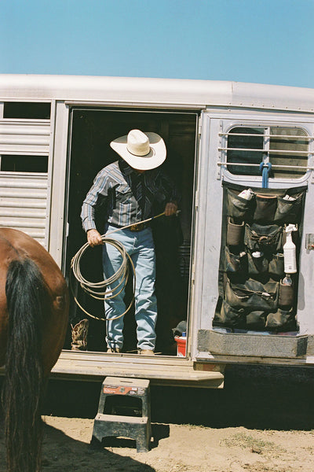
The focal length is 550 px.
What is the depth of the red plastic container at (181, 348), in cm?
505.5
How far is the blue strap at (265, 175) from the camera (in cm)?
457.8
